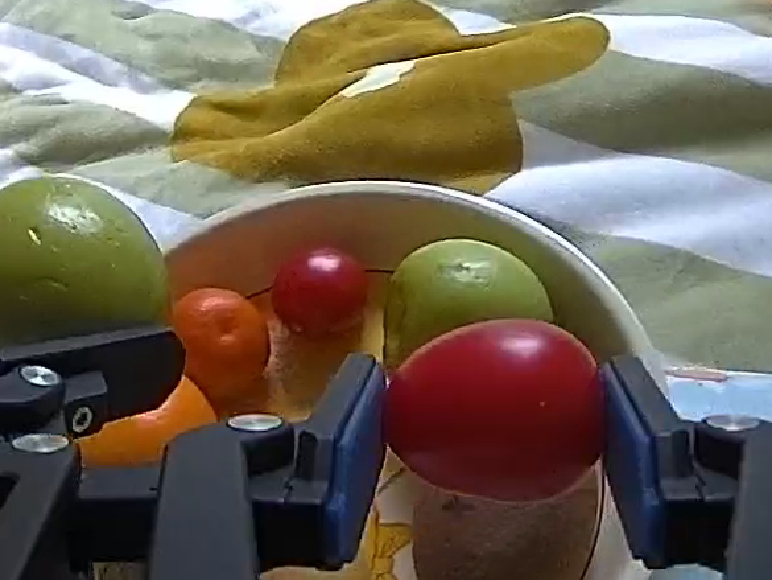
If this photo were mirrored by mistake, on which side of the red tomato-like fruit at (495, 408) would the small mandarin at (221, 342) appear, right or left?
right

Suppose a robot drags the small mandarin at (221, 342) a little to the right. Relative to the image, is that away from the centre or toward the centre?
toward the centre

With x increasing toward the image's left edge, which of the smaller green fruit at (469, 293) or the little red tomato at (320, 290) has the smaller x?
the smaller green fruit

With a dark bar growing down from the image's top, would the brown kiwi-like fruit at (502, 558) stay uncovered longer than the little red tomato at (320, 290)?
yes

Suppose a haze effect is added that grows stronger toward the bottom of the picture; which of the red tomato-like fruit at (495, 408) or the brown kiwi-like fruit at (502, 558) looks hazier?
the brown kiwi-like fruit

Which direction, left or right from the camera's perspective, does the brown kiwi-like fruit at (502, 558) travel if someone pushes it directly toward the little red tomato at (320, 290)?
left

